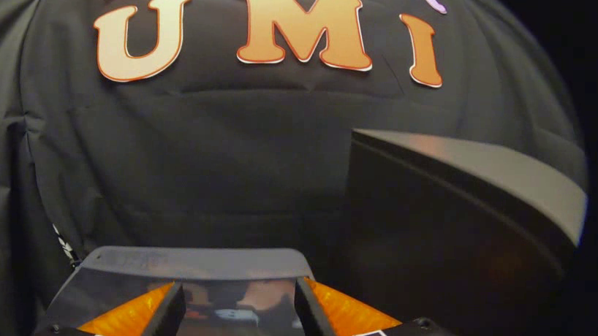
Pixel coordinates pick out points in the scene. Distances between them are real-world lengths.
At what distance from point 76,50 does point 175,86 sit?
437mm

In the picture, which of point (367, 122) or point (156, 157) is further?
point (367, 122)

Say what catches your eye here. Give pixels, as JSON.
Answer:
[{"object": "washing machine", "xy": [197, 261]}]

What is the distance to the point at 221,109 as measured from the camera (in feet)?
1.876

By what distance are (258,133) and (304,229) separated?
0.348m

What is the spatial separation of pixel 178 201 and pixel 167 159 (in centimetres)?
14.2

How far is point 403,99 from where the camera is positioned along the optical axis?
0.665 metres

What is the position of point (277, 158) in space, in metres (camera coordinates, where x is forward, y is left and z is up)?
(0.626, 0.055, 0.030)

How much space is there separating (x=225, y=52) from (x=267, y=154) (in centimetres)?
33.5

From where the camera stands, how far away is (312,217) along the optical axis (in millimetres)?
690

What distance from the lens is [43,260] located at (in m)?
0.371

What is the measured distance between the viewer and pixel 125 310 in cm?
7.9

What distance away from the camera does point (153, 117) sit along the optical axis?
540 mm

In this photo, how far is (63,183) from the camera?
49.8 centimetres

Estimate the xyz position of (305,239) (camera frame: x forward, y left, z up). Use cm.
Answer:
(70.7, -2.8, -24.7)

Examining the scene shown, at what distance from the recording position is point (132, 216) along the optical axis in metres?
0.589
